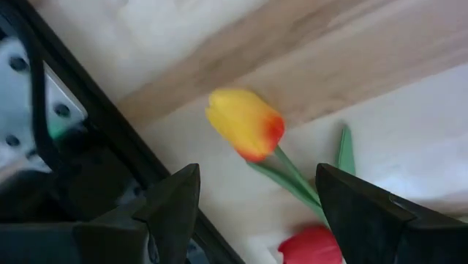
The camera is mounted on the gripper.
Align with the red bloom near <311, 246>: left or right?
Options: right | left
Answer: right
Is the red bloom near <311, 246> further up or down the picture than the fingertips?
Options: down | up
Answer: down
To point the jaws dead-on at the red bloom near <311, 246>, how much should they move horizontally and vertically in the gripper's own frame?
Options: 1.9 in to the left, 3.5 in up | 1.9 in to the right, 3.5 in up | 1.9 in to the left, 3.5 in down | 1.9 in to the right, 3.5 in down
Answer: 1.9 in to the right, 3.5 in down
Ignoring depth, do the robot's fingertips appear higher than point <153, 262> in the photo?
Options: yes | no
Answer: yes
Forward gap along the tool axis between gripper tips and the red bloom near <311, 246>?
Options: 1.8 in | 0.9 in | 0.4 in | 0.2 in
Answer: 1.8 in
